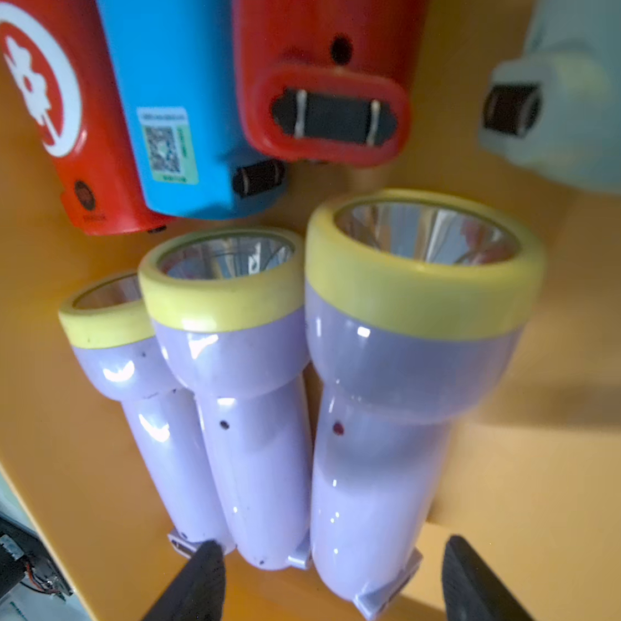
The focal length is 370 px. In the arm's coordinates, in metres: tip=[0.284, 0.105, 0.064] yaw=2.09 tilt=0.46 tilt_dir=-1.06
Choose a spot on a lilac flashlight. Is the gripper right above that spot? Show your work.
Lilac flashlight: at (385, 433)
Where the gripper would land: (345, 515)
Error right in the image ≈ 0.011 m
Error up in the image ≈ 0.034 m
Image right, in the arm's axes = (cos(yaw), sin(yaw)) = (cos(2.09), sin(2.09)) = (-0.496, 0.868)
Image up, in the arm's axes = (-sin(yaw), cos(yaw)) = (-0.868, -0.496)
Move = error right * image right + error up * image up = 0.011 * (-0.496, 0.868) + 0.034 * (-0.868, -0.496) = (-0.035, -0.007) m
Target = tip + move = (0.284, 0.105) + (-0.035, -0.007) = (0.249, 0.098) m
Length of the move = sqrt((-0.035)^2 + (-0.007)^2) = 0.036 m
Lined up (within 0.02 m)? 0.036 >= 0.02, so no
